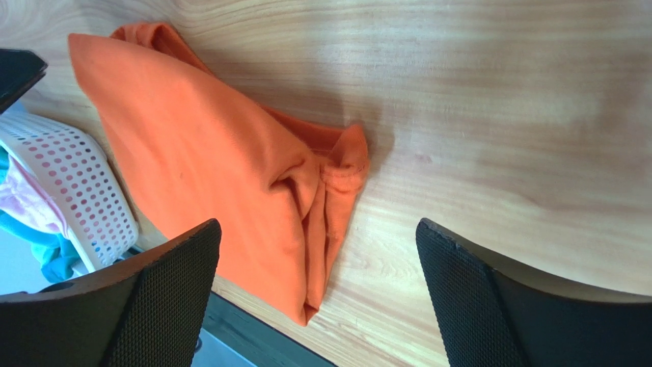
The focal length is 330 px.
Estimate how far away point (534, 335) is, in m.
0.067
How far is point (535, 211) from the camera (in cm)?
15.6
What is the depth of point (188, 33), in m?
0.236
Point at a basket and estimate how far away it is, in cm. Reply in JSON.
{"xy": [55, 151], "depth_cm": 39.1}
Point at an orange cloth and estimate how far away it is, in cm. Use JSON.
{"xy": [225, 161], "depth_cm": 20.4}
